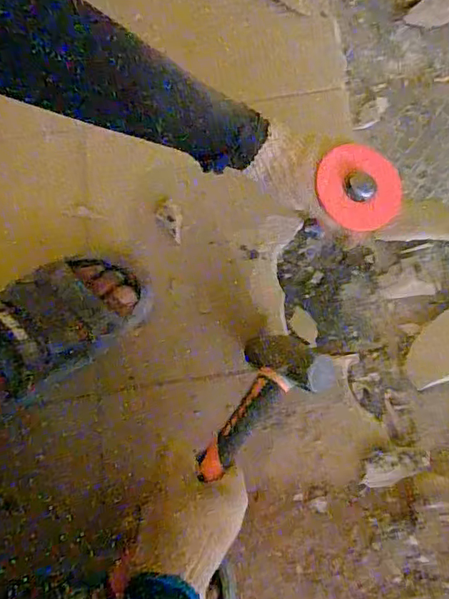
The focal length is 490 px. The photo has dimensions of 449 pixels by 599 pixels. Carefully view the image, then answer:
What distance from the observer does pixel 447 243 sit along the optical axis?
526 mm

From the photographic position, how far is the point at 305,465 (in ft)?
1.653

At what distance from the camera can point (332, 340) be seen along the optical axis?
53.2cm

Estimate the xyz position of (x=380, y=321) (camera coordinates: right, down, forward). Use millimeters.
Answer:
(175, 24, 527)

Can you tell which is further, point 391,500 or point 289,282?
point 289,282

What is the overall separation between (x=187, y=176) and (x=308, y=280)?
0.593 ft

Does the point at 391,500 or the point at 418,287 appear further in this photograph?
the point at 418,287

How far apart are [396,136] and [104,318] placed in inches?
15.38

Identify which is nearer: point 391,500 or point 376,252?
point 391,500

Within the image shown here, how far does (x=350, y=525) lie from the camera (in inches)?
18.78

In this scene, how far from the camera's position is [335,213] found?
40.9cm

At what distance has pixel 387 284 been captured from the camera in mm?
530

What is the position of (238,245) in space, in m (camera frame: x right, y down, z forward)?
(0.020, -0.062, 0.571)

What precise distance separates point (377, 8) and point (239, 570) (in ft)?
2.161

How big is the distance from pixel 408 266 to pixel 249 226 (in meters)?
0.187

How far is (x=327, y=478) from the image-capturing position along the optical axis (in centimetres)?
49.6

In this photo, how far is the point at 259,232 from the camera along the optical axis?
0.568 m

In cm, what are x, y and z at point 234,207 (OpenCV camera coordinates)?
(1.6, -10.6, 57.3)

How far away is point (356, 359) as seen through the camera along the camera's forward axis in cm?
52.2

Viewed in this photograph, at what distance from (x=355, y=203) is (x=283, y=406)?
0.231m

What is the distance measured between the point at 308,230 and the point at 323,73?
7.84 inches
